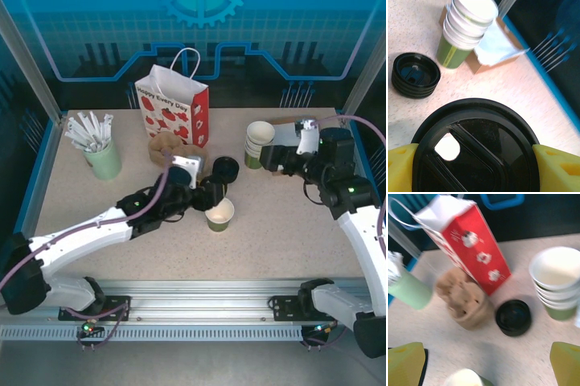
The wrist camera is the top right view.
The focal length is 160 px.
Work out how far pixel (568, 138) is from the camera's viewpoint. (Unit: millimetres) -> 519 millimetres
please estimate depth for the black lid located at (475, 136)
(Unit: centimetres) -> 9.0 centimetres
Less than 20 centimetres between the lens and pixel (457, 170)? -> yes
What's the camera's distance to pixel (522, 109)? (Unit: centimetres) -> 47.6 centimetres
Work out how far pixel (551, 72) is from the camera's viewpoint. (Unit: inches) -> 25.7 inches
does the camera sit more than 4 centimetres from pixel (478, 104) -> yes
